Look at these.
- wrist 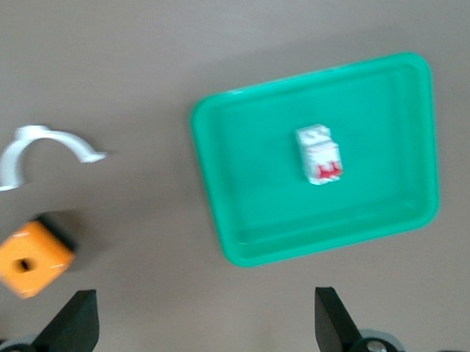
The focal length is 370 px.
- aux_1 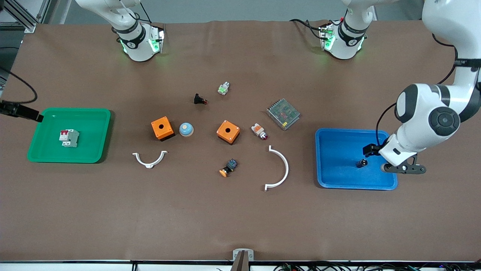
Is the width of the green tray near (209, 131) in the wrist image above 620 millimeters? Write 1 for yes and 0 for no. 0
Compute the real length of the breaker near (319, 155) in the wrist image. approx. 78 millimeters
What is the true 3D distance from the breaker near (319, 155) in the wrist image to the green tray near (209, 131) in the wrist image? approx. 153 millimeters
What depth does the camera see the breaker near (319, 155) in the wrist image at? approx. 483 millimeters
